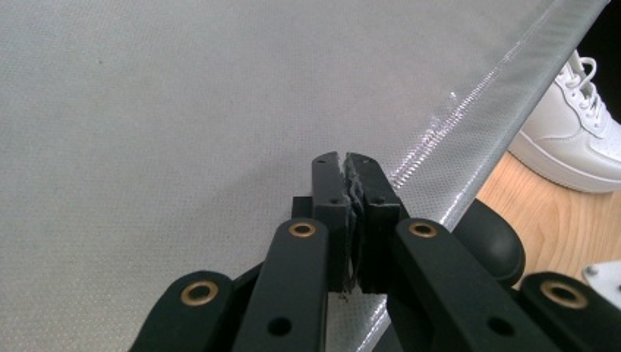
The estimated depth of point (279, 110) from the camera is 16 cm.
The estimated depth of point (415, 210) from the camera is 11 cm.
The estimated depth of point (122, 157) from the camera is 13 cm.
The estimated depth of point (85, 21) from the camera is 17 cm.
